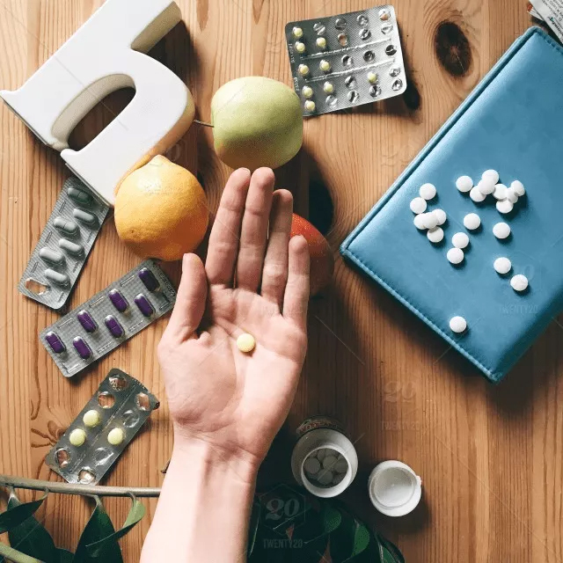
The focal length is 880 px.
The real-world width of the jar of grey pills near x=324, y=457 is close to 4.5cm.
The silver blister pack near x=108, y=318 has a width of 4.0cm.
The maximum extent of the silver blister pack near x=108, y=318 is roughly 10.1cm.
